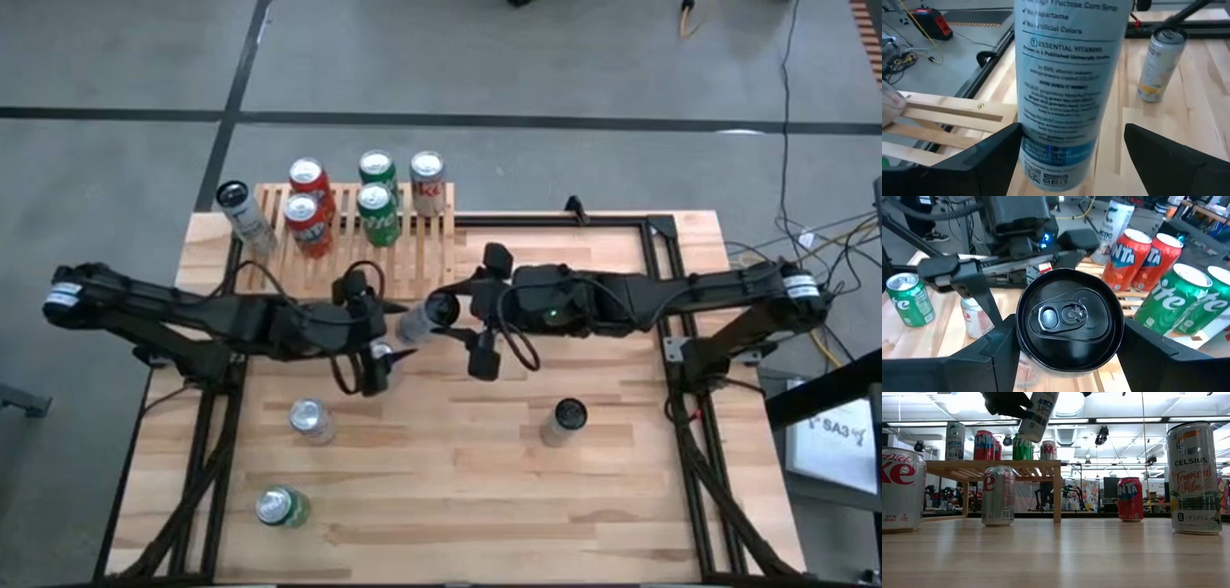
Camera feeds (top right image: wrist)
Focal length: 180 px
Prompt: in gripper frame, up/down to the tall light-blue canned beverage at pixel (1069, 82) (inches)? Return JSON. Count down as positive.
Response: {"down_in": -1.4}

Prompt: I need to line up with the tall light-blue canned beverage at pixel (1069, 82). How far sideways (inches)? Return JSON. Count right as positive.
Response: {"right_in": -0.2}

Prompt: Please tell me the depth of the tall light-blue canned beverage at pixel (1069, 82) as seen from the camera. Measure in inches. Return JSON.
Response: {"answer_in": 3.1}

